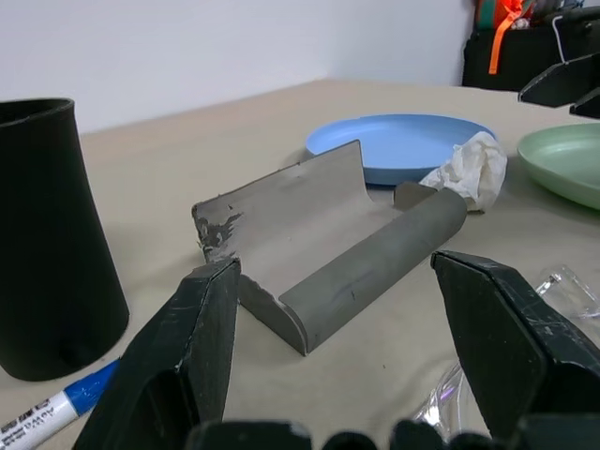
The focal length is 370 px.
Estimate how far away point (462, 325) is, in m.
0.089
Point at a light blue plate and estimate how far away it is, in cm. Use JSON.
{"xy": [403, 145], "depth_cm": 42.4}
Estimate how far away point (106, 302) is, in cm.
18.2
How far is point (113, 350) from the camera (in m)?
0.182
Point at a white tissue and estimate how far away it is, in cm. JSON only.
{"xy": [473, 173], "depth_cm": 26.9}
